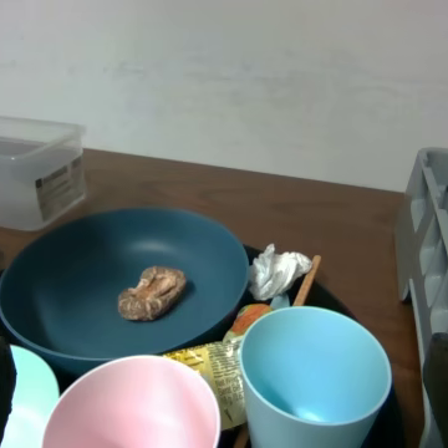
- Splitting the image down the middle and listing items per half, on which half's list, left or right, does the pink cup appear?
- Left.
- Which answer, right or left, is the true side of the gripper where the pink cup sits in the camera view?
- Left.
